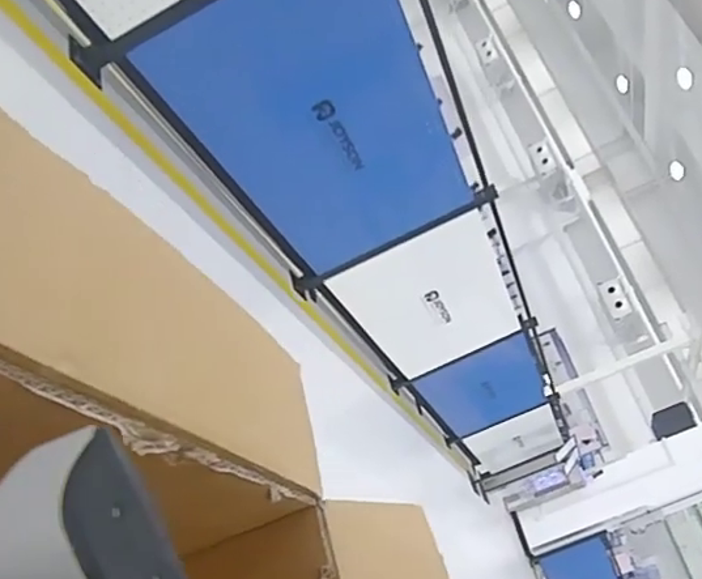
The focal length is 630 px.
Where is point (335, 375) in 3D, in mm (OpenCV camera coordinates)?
(-87, 473, 3513)

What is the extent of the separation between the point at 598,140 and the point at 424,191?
487.0 centimetres

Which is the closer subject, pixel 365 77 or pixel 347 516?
pixel 347 516

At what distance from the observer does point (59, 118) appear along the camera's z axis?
2139 millimetres

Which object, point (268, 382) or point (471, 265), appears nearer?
point (268, 382)

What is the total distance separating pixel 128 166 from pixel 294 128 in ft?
2.440

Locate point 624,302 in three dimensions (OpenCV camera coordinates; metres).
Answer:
(2.948, 0.099, 6.627)

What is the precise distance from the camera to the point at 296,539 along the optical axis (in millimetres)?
446

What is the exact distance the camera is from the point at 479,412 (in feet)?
16.780

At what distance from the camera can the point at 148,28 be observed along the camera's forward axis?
2489 mm

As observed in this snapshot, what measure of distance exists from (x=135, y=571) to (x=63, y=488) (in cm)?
1.7

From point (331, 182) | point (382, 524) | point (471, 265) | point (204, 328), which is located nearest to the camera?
point (204, 328)

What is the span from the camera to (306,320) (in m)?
3.498

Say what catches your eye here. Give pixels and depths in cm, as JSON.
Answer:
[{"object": "blue wall panels", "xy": [298, 110], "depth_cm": 281.7}]

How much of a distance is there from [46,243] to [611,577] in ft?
21.085

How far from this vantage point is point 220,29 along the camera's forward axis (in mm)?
2521

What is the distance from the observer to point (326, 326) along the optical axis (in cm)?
376.7

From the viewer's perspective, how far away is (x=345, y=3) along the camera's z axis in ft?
8.256
